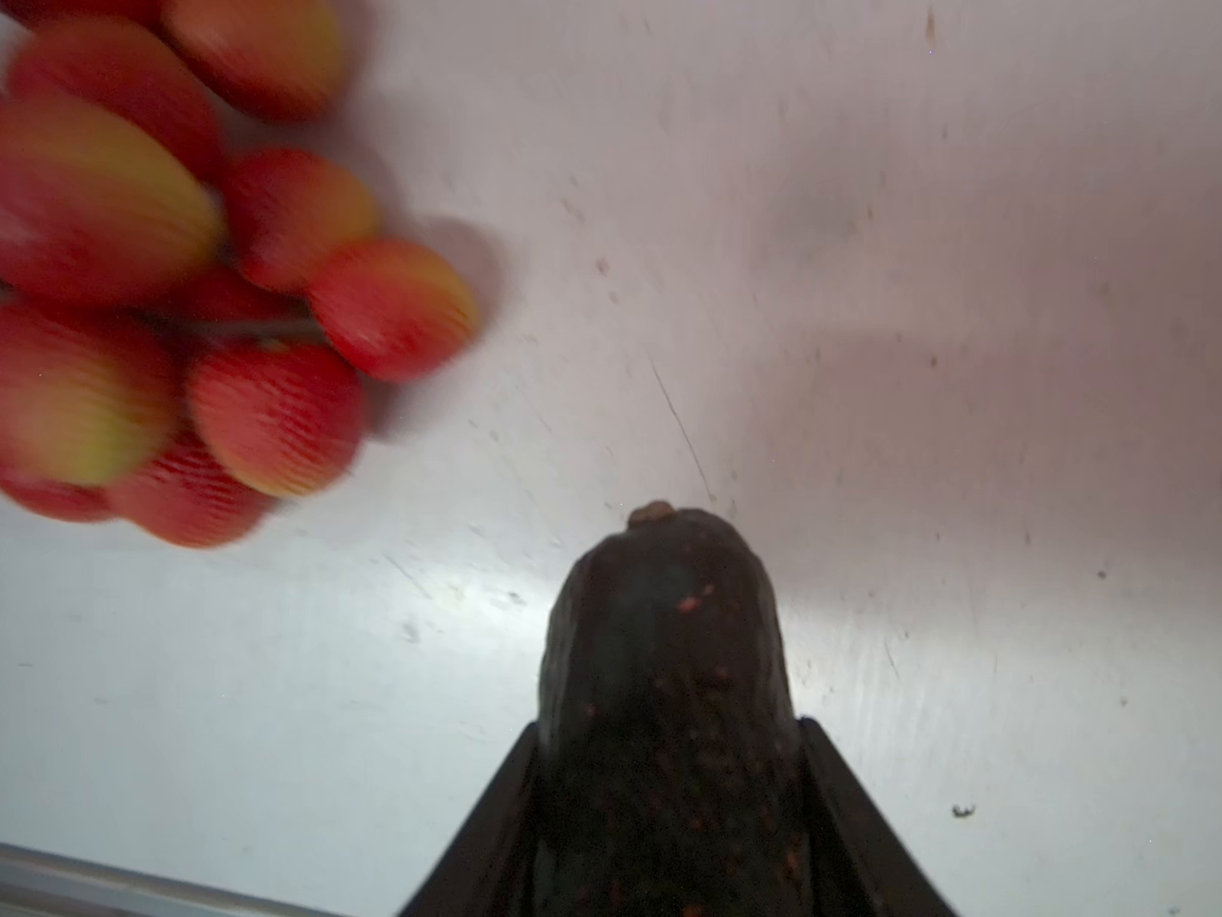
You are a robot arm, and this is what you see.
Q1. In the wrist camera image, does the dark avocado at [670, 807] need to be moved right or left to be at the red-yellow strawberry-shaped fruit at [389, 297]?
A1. left

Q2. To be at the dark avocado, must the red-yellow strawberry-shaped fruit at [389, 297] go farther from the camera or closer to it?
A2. closer

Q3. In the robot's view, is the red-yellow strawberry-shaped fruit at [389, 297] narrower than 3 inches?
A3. yes

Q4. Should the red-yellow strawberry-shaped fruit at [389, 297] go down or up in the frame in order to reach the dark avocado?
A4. down

